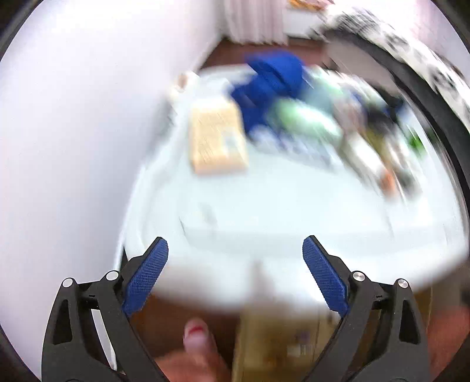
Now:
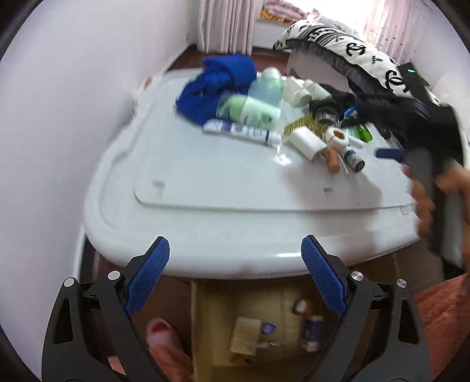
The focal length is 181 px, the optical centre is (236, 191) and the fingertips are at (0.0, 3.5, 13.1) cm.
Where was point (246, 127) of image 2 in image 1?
[302, 141]
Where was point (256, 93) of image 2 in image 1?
[309, 100]
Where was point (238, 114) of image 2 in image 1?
[293, 126]
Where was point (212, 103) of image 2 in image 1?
[262, 113]
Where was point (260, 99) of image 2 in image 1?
[314, 108]
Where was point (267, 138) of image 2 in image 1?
[324, 155]
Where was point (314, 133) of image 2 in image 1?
[372, 148]
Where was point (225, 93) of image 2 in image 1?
[277, 99]
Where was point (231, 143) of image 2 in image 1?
[285, 160]
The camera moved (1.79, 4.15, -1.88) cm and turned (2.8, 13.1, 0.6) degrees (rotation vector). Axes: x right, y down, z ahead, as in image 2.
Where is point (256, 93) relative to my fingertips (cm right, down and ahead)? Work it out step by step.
In image 1: (309, 100)
Lens distortion: large, but it has little effect on this depth
With the camera's turn undone = (309, 100) rotated by (-2.8, -13.1, -0.6) degrees = (262, 115)
Shift in y = 115 - 93 = 22 px
Pixels from centre = 115 - 191 = -76 px
Depth = (focal length * move down - pixels from centre * move ahead) / shift = (181 * 4.15 - (-76) * (-1.88)) / 22 = (751.15 - 142.88) / 22 = 608.27 / 22 = 27.6 cm
Right of the camera ≈ 3.4 cm
Down from the camera ≈ -16.7 cm
Offset = (right, down, depth) - fingertips = (3.4, -16.7, 27.6) - (0.0, 3.5, 13.1) = (3.4, -20.2, 14.5) cm
Between the fingers? no
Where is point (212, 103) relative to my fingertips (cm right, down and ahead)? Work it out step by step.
In image 1: (262, 113)
Lens distortion: too large to triangulate
Estimated depth ≈ 24.9 cm
Right of the camera ≈ -3.6 cm
Down from the camera ≈ -13.3 cm
Offset = (right, down, depth) - fingertips = (-3.6, -13.3, 24.9) - (0.0, 3.5, 13.1) = (-3.6, -16.8, 11.8) cm
Between the fingers? no
